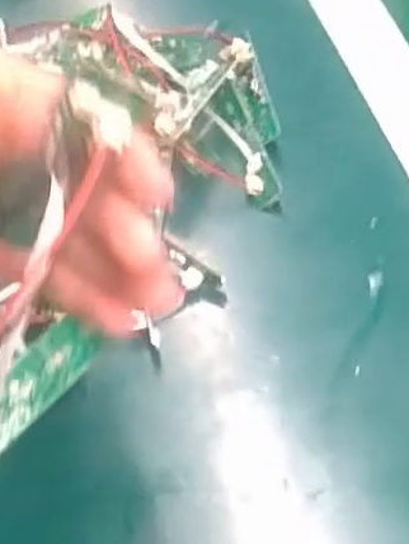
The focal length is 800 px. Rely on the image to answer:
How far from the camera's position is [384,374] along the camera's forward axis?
0.37 metres

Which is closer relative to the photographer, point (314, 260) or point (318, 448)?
point (318, 448)

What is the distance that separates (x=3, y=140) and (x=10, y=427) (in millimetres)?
92

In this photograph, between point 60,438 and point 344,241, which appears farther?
point 344,241

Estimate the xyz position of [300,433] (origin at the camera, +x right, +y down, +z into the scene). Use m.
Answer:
(0.044, 0.074, 0.365)

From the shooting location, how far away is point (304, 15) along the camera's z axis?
1.596ft

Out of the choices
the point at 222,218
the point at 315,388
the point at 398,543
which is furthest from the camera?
the point at 222,218

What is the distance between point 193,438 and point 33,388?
0.422ft

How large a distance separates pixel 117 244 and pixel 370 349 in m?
0.20

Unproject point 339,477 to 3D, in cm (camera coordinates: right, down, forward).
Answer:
(6.0, 9.1, 35.3)

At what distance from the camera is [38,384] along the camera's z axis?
0.832ft

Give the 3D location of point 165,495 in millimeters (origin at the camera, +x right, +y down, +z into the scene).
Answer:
(-17, 98, 354)

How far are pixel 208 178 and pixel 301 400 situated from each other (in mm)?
132

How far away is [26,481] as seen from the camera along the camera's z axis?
0.36 m

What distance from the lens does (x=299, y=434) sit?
365 mm

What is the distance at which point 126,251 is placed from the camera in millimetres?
210

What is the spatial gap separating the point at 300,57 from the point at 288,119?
0.150 ft

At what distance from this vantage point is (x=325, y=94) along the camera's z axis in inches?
17.70

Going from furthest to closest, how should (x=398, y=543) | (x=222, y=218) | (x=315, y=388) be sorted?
1. (x=222, y=218)
2. (x=315, y=388)
3. (x=398, y=543)

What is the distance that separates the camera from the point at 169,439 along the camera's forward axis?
14.38 inches

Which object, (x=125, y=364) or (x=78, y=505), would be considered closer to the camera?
(x=78, y=505)

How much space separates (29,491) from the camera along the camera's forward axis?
14.08 inches

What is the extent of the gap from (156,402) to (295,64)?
21.6cm
